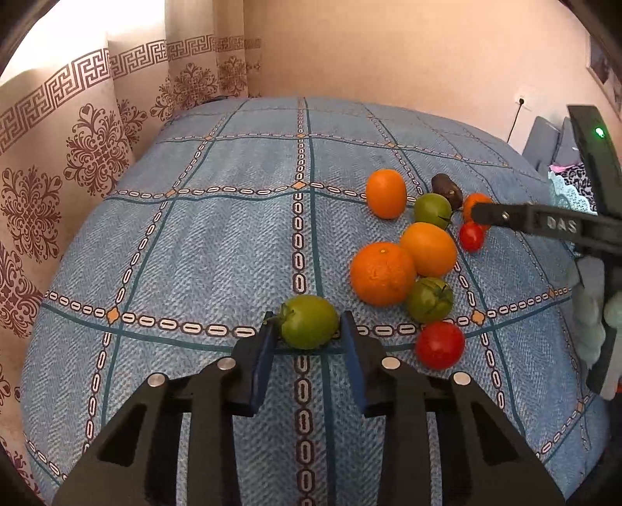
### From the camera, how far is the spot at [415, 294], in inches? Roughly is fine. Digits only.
5

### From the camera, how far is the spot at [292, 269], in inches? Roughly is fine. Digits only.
6

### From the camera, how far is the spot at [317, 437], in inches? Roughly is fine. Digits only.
4

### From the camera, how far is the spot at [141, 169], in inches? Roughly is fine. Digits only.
9

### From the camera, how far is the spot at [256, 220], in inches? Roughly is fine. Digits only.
7

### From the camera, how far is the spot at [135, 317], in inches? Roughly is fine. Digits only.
5

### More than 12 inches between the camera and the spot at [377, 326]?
No.

